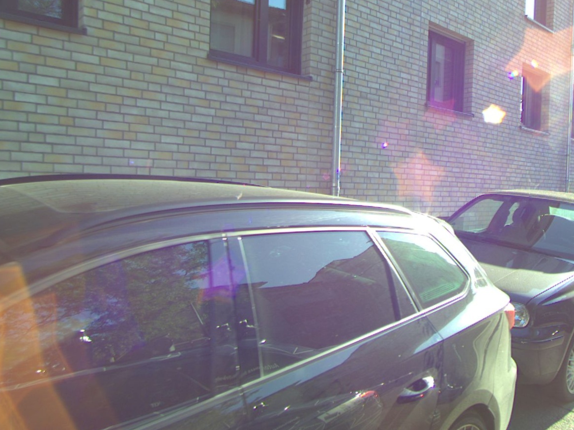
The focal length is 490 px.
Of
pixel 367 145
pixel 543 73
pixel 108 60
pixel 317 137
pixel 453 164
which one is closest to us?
pixel 108 60

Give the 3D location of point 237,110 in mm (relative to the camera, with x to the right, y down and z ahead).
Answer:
(-545, -1115, 5337)

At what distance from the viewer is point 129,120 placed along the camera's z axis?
4.62 metres

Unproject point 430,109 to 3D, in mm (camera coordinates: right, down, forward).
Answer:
(2219, -1576, 7507)

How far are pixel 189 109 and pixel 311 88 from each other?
1688 mm

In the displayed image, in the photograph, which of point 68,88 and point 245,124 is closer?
point 68,88

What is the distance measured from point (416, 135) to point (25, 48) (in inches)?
209

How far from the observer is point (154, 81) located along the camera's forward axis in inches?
186

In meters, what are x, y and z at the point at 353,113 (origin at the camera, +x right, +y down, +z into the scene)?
(0.88, -1.31, 6.44)

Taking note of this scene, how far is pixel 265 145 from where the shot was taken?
5608 millimetres

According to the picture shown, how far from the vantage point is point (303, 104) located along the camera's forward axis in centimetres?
593

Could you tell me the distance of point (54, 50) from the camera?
164 inches

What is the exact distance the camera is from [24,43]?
4.03m

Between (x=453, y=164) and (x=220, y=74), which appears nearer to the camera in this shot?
(x=220, y=74)

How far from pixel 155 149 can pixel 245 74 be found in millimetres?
1356

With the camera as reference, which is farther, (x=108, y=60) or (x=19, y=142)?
(x=108, y=60)

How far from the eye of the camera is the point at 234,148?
5.36 metres

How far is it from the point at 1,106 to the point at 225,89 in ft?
7.06

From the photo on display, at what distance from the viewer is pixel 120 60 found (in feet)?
14.8

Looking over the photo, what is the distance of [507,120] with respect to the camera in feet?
30.3

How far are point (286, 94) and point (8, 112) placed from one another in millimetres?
2940

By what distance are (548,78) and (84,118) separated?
990 cm

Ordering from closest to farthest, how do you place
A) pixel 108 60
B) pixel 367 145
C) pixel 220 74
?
pixel 108 60 → pixel 220 74 → pixel 367 145
